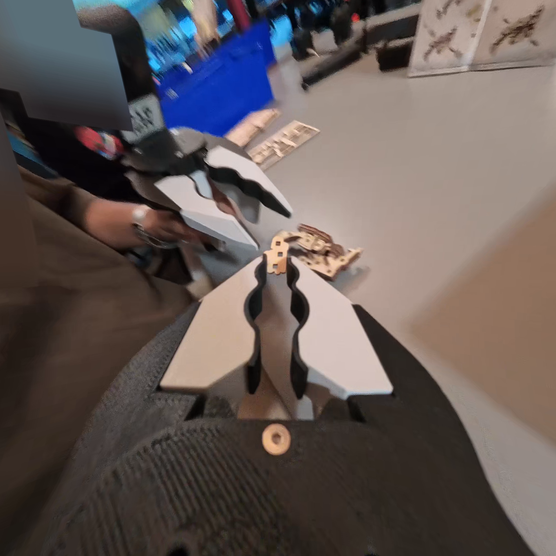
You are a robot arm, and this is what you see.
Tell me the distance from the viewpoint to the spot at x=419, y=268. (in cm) 18.7cm
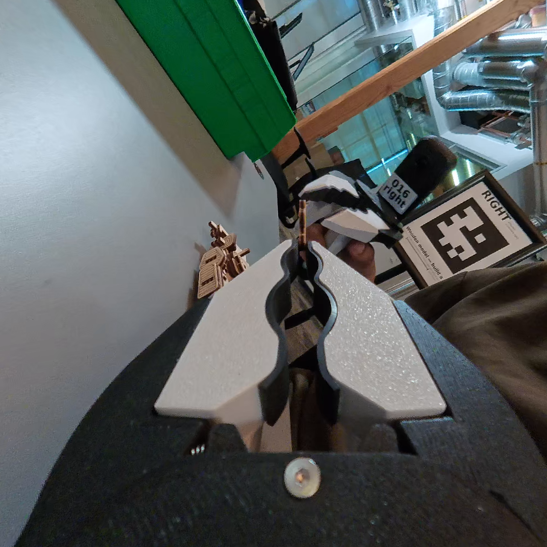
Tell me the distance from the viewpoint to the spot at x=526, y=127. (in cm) 267.7cm
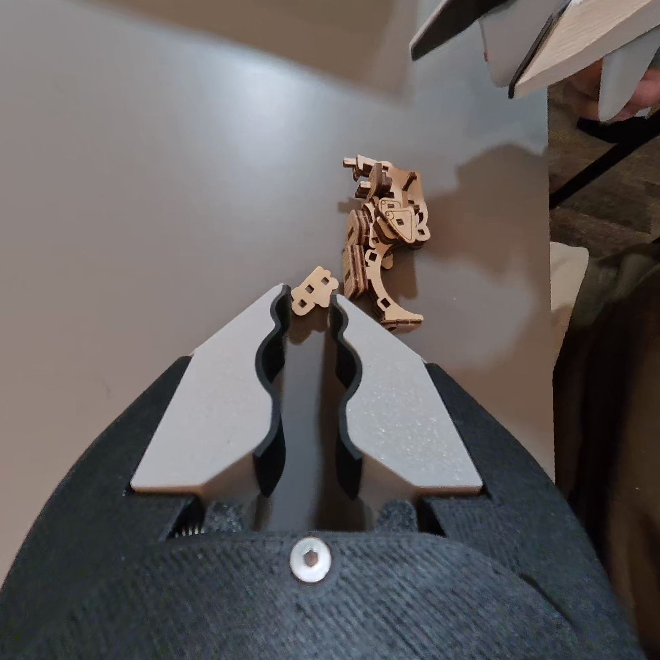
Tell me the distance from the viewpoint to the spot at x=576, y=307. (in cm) 28.2cm
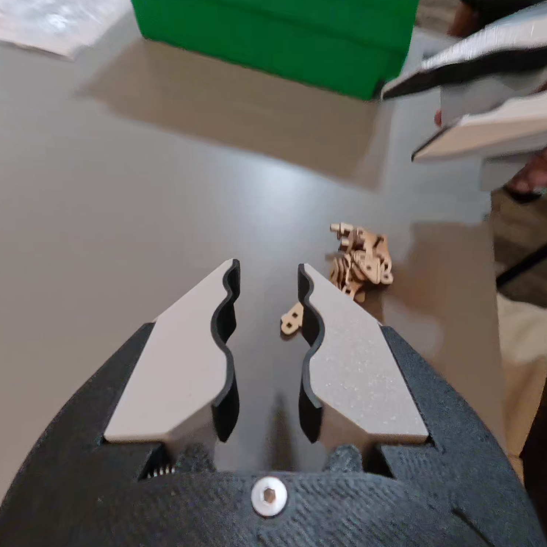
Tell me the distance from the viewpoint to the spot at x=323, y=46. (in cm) 30.5cm
